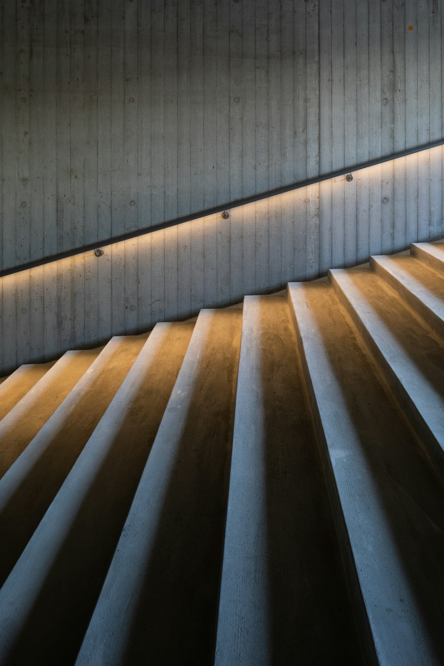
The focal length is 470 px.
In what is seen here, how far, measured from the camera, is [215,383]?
2.20 m

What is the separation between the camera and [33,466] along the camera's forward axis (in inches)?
77.5

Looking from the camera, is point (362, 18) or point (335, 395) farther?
point (362, 18)

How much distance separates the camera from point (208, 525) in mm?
1353

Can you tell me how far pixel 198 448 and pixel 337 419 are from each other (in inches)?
20.3

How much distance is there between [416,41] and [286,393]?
3.05 metres

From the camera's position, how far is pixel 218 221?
138 inches

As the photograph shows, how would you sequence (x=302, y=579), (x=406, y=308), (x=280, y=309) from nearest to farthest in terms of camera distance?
(x=302, y=579) → (x=406, y=308) → (x=280, y=309)

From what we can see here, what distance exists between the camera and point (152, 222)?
351 cm

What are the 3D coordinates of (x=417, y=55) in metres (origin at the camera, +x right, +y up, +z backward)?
(1.43, 2.03, -3.42)

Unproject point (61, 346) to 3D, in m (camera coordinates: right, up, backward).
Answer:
(-1.24, -0.10, -3.62)

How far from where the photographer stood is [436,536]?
1067mm

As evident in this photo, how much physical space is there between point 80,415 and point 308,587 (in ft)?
5.20

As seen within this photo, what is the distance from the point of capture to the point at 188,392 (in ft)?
6.98

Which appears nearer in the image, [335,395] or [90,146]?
[335,395]

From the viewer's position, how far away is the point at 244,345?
7.93ft

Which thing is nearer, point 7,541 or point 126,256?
point 7,541

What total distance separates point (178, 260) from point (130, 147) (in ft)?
2.99

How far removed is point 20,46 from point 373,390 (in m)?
3.60

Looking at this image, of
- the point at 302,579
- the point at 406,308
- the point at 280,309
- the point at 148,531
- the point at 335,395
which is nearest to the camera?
the point at 302,579

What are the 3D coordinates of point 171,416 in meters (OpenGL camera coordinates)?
(-0.21, -0.34, -1.93)

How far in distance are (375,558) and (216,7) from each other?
3.78m

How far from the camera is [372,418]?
1529 mm
